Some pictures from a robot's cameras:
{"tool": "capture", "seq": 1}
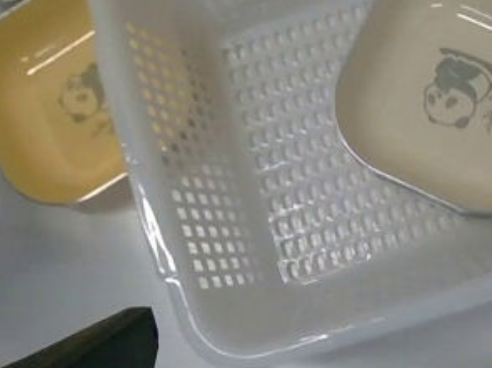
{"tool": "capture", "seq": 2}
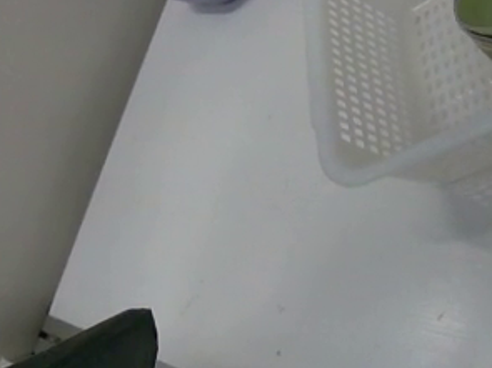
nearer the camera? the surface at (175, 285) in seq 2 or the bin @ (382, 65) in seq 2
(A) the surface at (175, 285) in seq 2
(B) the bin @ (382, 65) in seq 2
B

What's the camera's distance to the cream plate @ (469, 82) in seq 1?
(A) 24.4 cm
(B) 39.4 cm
B

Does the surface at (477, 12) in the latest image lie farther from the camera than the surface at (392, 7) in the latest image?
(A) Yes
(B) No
B

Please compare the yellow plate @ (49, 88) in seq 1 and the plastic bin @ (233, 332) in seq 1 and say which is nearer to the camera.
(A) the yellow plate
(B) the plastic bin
B

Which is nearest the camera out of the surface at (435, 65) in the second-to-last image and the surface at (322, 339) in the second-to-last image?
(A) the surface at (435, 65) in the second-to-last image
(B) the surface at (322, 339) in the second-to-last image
B

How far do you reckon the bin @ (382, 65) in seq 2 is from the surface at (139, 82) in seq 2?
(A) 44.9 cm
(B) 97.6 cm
A

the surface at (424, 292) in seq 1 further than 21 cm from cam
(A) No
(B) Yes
B

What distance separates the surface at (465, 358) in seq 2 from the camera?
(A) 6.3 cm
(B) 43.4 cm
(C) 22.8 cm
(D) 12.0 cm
B

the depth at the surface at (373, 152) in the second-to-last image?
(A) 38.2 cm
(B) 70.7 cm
A

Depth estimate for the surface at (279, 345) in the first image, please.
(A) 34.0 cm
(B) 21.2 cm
A

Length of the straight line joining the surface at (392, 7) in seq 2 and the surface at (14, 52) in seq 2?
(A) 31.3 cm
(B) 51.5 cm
B

